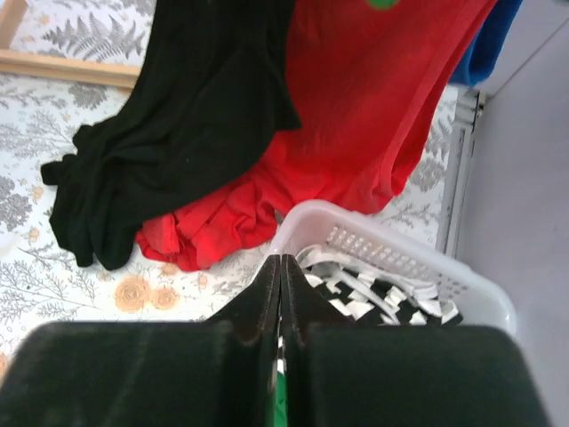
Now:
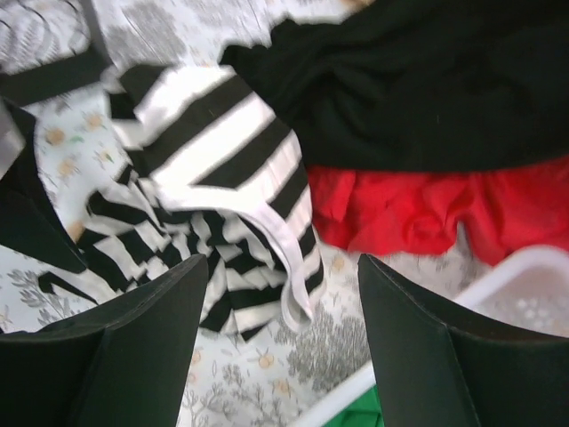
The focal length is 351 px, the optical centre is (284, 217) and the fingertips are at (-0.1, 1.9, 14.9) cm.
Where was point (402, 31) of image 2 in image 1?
[158, 106]
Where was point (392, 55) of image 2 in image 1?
[159, 125]
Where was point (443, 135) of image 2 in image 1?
[197, 167]
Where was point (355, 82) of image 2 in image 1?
[139, 155]
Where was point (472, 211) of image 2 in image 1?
[264, 199]
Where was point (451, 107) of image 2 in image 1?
[189, 149]
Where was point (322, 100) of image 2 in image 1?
[124, 177]
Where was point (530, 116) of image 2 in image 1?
[231, 134]
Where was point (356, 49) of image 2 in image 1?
[133, 131]
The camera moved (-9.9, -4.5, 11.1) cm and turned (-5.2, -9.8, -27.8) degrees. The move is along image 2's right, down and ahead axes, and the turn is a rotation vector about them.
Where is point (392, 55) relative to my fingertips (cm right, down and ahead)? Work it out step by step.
In image 1: (159, 125)
Lens distortion: small
With the camera's turn undone = (159, 125) rotated by (5.2, 9.8, 27.8) degrees = (282, 61)
Parallax in x = 282 - 392 = -110 px
Pixels from centre = 282 - 284 = -2 px
Depth = (focal length * move right - pixels from centre * move ahead) / parallax = (351 * (-9.9) - (-2) * 11.1) / (-110) = (-3474.9 - (-22.2)) / (-110) = -3452.7 / (-110) = 31.4 cm
Right of the camera = (x - centre x) * depth / focal length = (392 - 284) * 31.4 / 351 = 9.7 cm
Down from the camera = (y - centre y) * depth / focal length = (55 - 217) * 31.4 / 351 = -14.5 cm
From the fingertips = (right, down, depth) - fingertips = (9.7, -14.5, 31.4) - (-0.1, 1.9, 14.9) = (9.8, -16.4, 16.5) cm
Between the fingers? no
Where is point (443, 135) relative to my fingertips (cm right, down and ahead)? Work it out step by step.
In image 1: (197, 167)
Lens distortion: small
With the camera's turn undone = (197, 167) rotated by (5.2, 9.8, 27.8) degrees = (296, 116)
Parallax in x = 296 - 443 = -147 px
Pixels from centre = 296 - 284 = 12 px
Depth = (focal length * move right - pixels from centre * move ahead) / parallax = (351 * (-9.9) - 12 * 11.1) / (-147) = (-3474.9 - 133.2) / (-147) = -3608.1 / (-147) = 24.5 cm
Right of the camera = (x - centre x) * depth / focal length = (443 - 284) * 24.5 / 351 = 11.1 cm
Down from the camera = (y - centre y) * depth / focal length = (135 - 217) * 24.5 / 351 = -5.7 cm
From the fingertips = (right, down, depth) - fingertips = (11.1, -5.7, 24.5) - (-0.1, 1.9, 14.9) = (11.2, -7.6, 9.6) cm
Between the fingers? no
